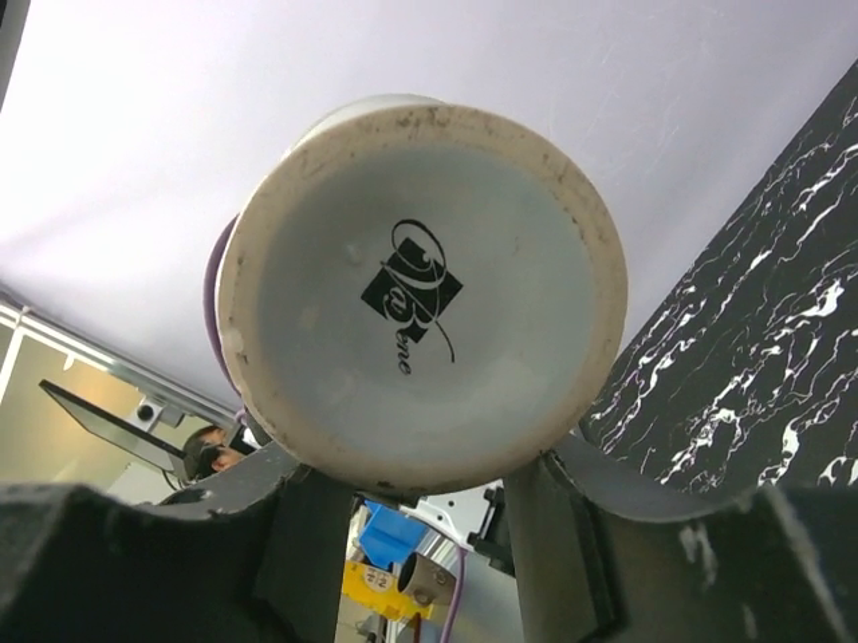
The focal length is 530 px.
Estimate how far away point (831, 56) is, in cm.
64.3
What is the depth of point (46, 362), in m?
2.329
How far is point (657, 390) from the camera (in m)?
0.645
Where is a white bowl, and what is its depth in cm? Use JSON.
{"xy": [421, 284], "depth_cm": 9.2}
